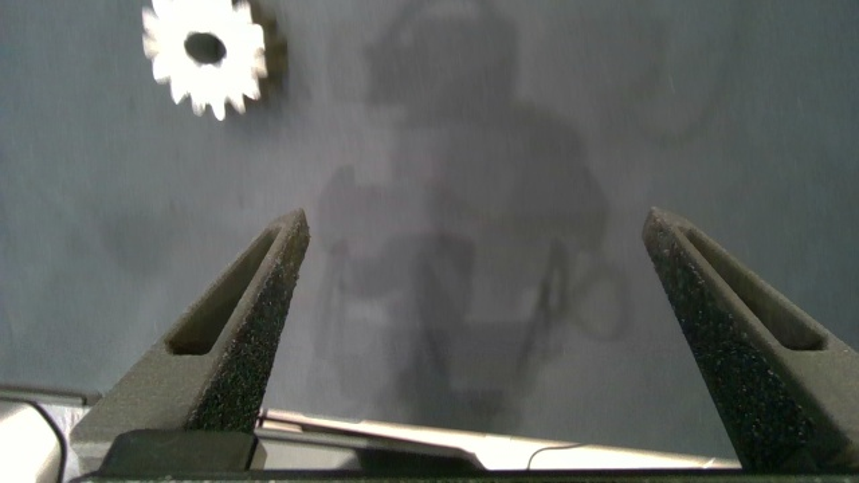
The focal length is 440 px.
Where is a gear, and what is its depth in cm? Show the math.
Position in the image: (204, 39)
Endpoints: (150, 60), (265, 60)
Size in pixels = 265 − 150 = 115 px
Actual size ≈ 3.9 cm
Distance = focal length × actual size / size in pixels = 440 × 3.9 / 115 = 14.9 cm
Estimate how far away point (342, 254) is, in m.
0.21
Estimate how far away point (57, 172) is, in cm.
19.1
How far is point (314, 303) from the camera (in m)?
0.22
